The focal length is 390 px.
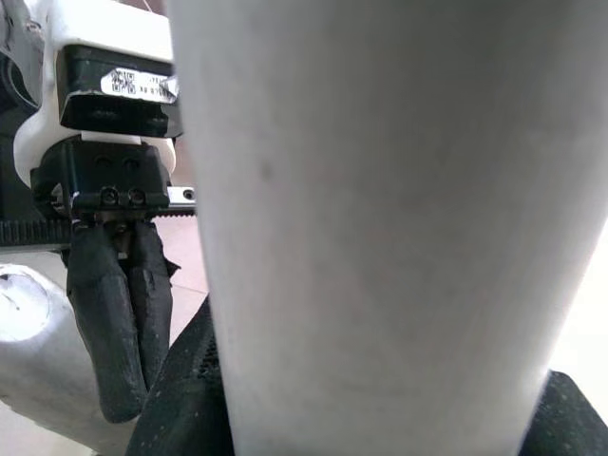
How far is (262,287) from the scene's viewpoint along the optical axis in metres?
0.053

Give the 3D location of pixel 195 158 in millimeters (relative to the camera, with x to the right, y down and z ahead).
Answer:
(-15, -9, 54)

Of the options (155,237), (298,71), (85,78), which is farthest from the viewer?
(155,237)

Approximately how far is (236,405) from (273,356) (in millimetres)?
11

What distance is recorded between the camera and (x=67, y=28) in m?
0.107

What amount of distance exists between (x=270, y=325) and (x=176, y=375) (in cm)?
2.0

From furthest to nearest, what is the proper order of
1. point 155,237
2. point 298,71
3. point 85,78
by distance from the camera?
point 155,237, point 85,78, point 298,71

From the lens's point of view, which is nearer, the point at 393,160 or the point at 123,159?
the point at 393,160

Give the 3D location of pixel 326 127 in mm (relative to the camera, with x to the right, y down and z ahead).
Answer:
(2, -11, 42)

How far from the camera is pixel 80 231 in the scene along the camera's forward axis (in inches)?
5.21

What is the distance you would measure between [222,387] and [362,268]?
0.033 meters

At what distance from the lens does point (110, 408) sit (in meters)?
0.108

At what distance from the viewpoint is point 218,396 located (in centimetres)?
6.1

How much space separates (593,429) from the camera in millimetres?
60

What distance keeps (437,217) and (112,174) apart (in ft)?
0.423

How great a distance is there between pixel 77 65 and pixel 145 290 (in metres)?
0.072

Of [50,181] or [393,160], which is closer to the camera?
[393,160]

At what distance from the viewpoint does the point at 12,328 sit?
21.5 centimetres

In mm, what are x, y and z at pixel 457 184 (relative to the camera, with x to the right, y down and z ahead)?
(17, -4, 43)

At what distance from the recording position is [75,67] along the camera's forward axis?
0.352ft

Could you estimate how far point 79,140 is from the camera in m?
0.137

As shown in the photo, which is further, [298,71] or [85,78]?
[85,78]

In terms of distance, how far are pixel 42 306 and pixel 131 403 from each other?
0.163 m
